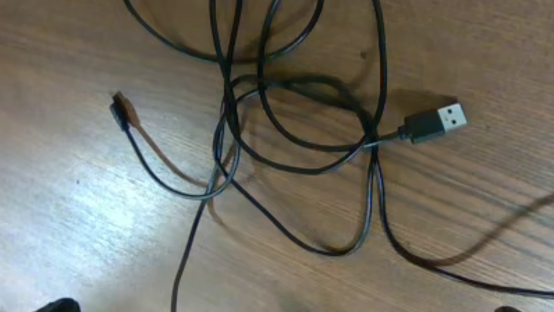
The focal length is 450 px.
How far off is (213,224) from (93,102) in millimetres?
136

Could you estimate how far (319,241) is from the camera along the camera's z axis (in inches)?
11.60

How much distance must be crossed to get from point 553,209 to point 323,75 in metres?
0.143

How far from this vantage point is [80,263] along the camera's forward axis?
41.1cm

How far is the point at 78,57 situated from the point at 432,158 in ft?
0.893

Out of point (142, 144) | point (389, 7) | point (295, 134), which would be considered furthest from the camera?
point (142, 144)

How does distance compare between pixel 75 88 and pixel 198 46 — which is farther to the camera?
pixel 75 88

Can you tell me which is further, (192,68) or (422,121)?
(192,68)

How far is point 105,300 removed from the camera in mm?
407

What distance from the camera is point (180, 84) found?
31.5 cm

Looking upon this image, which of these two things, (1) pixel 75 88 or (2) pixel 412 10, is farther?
(1) pixel 75 88

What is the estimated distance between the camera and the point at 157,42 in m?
0.316

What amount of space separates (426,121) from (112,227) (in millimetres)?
271

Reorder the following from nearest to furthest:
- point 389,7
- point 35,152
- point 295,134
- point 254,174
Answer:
point 389,7, point 295,134, point 254,174, point 35,152

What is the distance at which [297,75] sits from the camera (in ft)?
0.902

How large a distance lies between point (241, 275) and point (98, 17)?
216 millimetres

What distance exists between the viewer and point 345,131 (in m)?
0.269

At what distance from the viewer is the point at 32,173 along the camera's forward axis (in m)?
0.411

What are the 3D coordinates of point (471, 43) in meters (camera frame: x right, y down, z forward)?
(0.100, -0.057, 0.228)

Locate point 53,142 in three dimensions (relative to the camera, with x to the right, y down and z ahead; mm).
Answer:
(-189, -11, 388)

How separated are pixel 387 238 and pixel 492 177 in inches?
2.78

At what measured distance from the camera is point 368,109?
26.0cm

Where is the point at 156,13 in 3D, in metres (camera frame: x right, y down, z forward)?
(-0.082, -0.097, 0.311)
